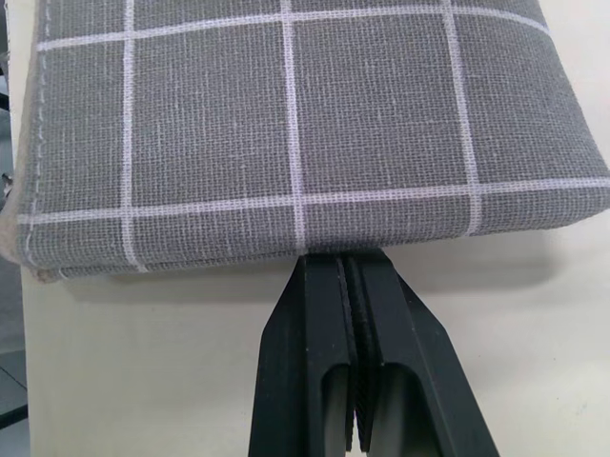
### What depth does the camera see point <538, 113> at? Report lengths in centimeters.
about 8.3 centimeters

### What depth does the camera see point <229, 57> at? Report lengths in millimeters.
about 85 millimeters

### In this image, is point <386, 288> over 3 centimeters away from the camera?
yes

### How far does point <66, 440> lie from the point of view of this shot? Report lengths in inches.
about 3.7 inches

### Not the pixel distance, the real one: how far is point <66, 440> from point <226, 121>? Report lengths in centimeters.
about 9.0 centimeters

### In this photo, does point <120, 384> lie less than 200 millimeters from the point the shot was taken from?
yes

